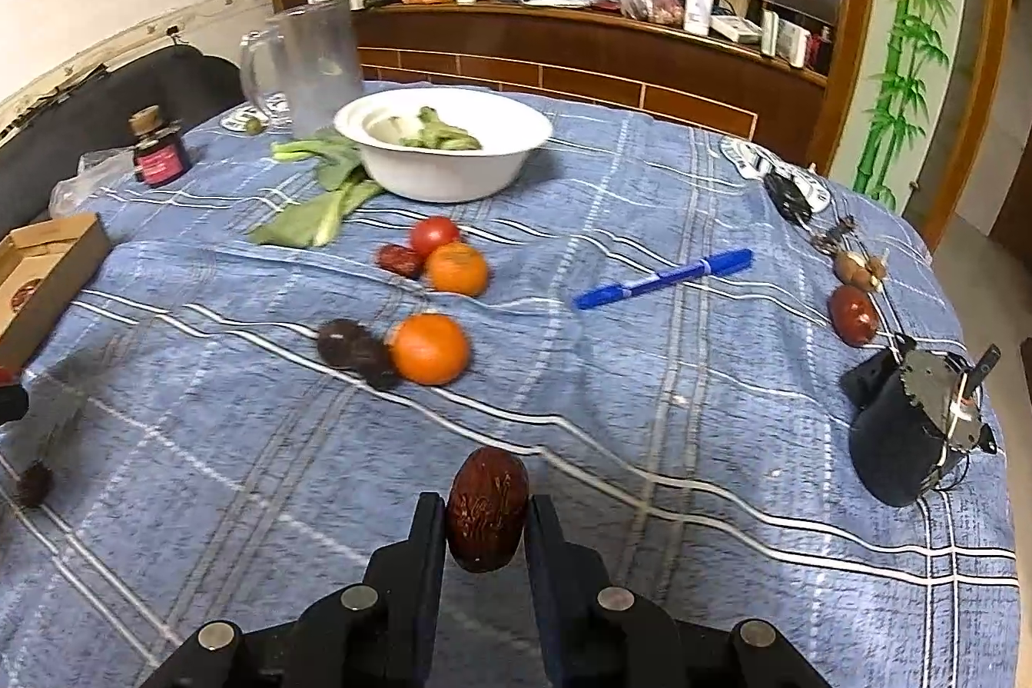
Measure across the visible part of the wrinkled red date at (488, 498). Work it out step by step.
Actual span ~ 3.3 cm
Edges: (474, 572), (498, 448)
Span in pixels = sqrt((498 - 474)**2 + (572 - 448)**2) = 126 px
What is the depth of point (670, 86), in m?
0.635
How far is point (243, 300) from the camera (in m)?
0.252
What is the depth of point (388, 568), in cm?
8.9
